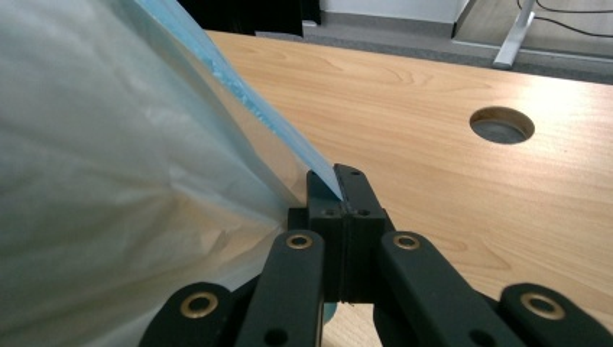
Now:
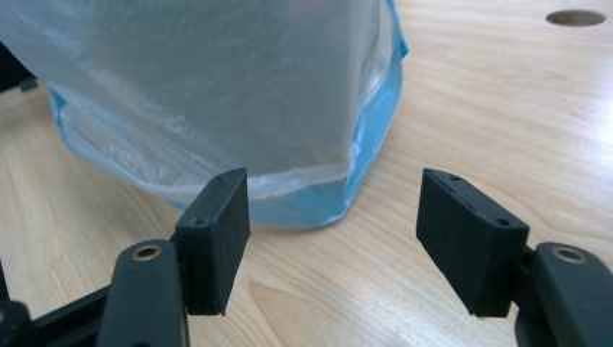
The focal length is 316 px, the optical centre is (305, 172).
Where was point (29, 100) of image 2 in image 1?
out of view
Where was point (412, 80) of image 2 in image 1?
hidden
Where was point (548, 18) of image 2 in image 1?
[472, 118]
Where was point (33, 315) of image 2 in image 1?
out of view
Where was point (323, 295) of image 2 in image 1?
out of view
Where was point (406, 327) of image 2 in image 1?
out of view
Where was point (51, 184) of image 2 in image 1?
out of view
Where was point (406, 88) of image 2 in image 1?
hidden
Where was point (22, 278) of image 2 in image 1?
out of view
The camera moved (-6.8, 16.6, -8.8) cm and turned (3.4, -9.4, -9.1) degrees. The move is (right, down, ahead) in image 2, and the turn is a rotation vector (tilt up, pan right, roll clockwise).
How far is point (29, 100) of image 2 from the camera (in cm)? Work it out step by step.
In image 1: out of view, so can't triangulate
Estimated depth ≈ 40.7 cm
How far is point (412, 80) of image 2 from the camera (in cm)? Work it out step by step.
In image 1: hidden, so can't triangulate
Estimated depth ≈ 28.7 cm
